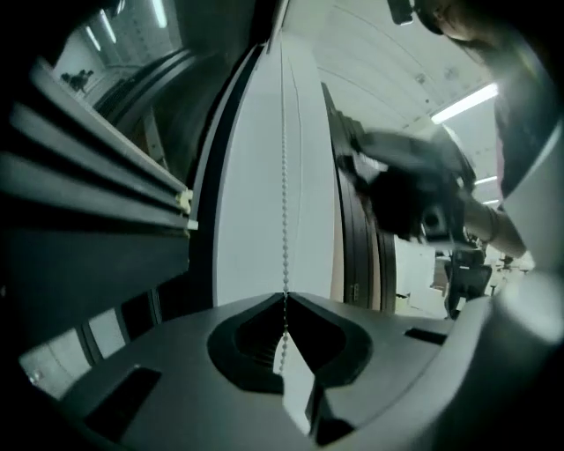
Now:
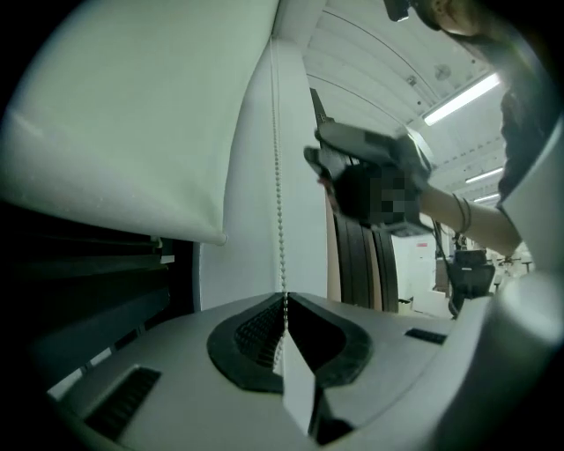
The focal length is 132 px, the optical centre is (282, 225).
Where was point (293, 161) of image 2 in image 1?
[306, 149]
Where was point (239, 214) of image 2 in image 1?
[256, 192]
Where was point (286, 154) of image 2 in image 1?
[300, 142]
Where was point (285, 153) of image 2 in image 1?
[299, 142]
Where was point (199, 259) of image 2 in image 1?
[218, 231]
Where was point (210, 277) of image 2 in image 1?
[227, 248]
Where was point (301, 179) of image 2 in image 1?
[313, 165]
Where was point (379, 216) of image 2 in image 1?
moved
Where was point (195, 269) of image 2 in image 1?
[214, 240]
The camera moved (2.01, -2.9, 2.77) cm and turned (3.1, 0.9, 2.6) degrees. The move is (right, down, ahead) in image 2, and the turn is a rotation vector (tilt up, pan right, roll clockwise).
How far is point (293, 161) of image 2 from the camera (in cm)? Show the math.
Same point in image 1: (306, 149)
Lens distortion: too large to triangulate
Estimated depth ≈ 28.0 cm
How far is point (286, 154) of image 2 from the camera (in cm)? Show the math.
Same point in image 1: (300, 142)
Lens distortion: too large to triangulate
Estimated depth ≈ 27.8 cm
